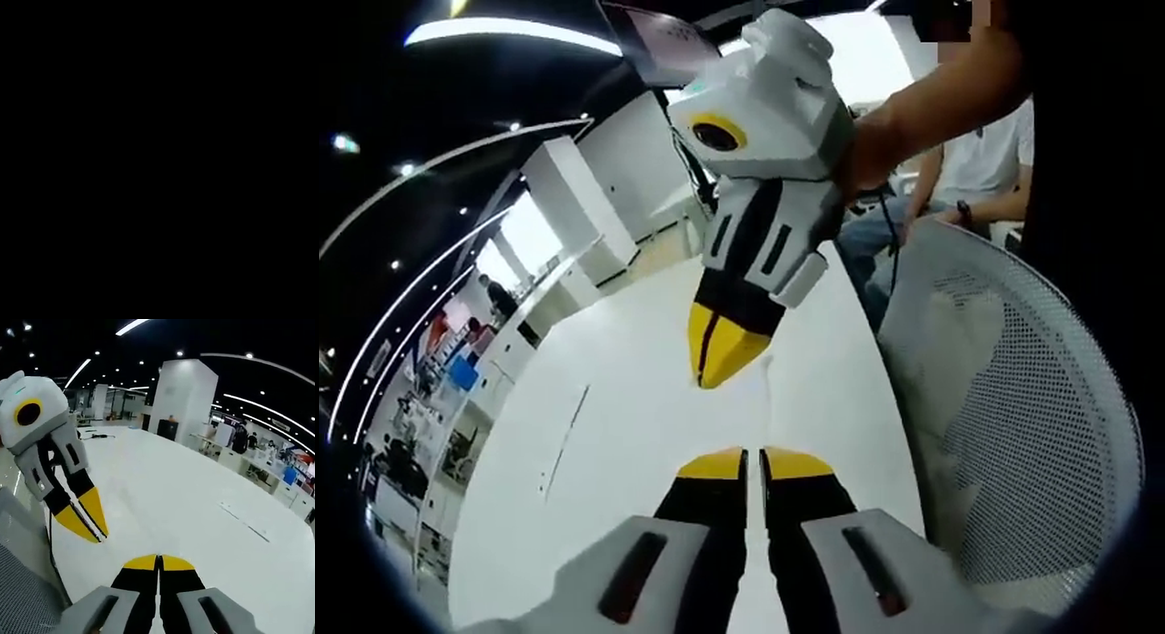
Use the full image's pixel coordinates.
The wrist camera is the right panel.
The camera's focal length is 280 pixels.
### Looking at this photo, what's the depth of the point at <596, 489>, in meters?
It's about 0.322 m away.

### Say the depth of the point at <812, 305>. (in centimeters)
Roughly 44.5 cm.

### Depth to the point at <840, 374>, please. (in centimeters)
32.8 cm, roughly.

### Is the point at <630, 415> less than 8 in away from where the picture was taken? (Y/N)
N

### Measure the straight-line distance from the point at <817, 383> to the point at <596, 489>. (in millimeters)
My estimate is 366 mm.

